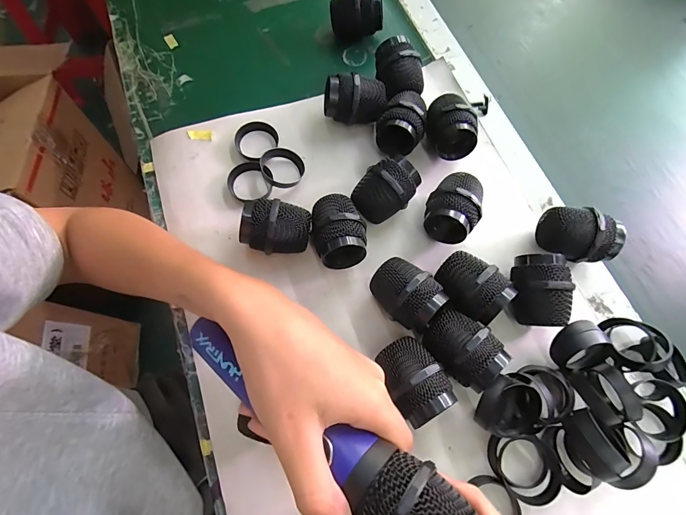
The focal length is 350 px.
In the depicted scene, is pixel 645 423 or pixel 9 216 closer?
pixel 9 216

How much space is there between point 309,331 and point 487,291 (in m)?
0.155

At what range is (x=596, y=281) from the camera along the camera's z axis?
331 millimetres

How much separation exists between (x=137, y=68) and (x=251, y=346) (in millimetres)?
405

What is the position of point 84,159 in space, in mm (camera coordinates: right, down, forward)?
(-532, -202, 729)

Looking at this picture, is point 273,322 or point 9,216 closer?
point 273,322

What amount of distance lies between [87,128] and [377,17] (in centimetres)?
70.1

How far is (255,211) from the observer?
11.75 inches

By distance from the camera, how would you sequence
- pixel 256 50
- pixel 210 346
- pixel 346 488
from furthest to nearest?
pixel 256 50 > pixel 210 346 > pixel 346 488

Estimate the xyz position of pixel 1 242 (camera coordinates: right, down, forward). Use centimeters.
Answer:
(-23.6, -1.0, 24.5)

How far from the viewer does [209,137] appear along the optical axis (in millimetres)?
375

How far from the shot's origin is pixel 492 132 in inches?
15.10

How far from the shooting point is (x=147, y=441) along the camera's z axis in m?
0.306

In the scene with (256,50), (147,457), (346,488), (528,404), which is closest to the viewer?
(346,488)

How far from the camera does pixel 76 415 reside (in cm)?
26.5

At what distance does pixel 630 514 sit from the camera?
272 millimetres

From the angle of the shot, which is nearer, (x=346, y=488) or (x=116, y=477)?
(x=346, y=488)

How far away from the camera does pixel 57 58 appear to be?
702 millimetres

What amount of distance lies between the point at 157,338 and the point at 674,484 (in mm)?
1107

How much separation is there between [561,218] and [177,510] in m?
0.433

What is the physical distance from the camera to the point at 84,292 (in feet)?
2.977

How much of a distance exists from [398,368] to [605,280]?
0.740ft

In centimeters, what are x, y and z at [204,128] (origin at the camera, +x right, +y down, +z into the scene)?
(-14.9, -13.8, 38.0)
